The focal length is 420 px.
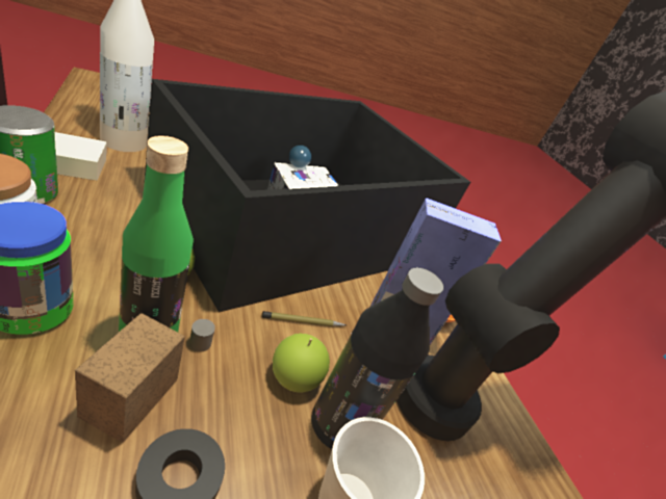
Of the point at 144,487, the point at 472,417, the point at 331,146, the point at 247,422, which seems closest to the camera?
the point at 144,487

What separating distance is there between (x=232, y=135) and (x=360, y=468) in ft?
1.778

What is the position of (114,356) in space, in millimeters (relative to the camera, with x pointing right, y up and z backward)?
(-184, -90, -356)

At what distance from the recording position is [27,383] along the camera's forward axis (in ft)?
1.264

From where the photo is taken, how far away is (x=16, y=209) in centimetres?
38.9

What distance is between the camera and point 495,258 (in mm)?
2376

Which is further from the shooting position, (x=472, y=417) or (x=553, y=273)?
(x=472, y=417)

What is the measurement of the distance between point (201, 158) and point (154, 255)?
0.572 ft

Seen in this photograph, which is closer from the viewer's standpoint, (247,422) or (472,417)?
(247,422)

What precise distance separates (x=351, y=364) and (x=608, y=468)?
154.3 centimetres

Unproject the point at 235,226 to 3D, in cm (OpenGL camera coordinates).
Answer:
(-10.4, 2.5, -45.3)

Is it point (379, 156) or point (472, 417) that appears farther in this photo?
point (379, 156)

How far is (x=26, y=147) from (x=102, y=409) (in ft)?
1.153

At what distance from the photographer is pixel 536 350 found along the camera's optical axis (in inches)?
16.21

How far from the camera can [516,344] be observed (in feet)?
1.268

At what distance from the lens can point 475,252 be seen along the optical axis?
48.6cm

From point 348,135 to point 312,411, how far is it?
1.910 feet

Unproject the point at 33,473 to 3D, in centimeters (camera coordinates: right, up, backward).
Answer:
(-23.6, -17.7, -33.3)

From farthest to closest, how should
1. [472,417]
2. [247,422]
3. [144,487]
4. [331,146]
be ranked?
[331,146]
[472,417]
[247,422]
[144,487]

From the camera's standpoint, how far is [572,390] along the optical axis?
5.556 feet

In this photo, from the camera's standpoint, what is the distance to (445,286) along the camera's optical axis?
1.700 ft

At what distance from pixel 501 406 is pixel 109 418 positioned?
45.3 centimetres

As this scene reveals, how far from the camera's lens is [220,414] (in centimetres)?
42.0
